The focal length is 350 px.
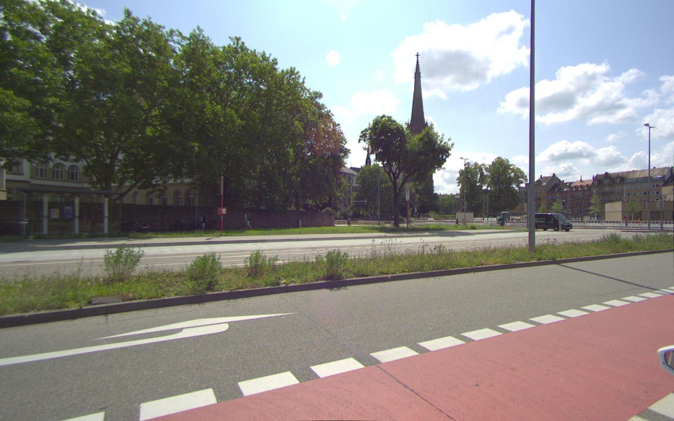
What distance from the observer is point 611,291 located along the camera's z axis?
22.2ft

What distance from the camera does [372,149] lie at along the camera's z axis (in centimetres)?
3401

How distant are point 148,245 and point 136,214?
15.1 m

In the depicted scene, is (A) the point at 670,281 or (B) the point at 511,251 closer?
(A) the point at 670,281

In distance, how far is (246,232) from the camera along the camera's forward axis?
22.2m

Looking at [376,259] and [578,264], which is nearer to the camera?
[376,259]

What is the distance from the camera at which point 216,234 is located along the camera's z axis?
20.5 meters

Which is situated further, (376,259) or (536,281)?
(376,259)

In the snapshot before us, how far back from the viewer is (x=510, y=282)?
24.0ft

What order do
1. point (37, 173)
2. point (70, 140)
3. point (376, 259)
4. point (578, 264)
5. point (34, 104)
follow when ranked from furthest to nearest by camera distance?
1. point (37, 173)
2. point (70, 140)
3. point (34, 104)
4. point (578, 264)
5. point (376, 259)

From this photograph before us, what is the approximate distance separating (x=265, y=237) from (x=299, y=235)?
2.25m

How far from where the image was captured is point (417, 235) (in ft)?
78.5

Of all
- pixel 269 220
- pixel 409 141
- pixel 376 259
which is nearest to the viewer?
pixel 376 259

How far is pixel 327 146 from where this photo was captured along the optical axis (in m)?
46.1

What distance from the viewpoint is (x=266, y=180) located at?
126 ft

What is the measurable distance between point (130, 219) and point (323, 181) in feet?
92.2

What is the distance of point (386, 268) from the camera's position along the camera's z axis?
8.01 meters

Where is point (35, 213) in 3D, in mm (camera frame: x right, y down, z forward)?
(-20995, 54, 23852)

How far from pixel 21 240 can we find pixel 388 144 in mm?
27269

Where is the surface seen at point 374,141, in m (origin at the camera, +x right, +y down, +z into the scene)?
(3.52, -6.86, 34.59)

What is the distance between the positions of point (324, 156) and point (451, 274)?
3939 centimetres

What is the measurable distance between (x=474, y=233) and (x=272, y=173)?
73.0 ft

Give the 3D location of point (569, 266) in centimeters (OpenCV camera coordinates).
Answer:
(646, 144, 970)
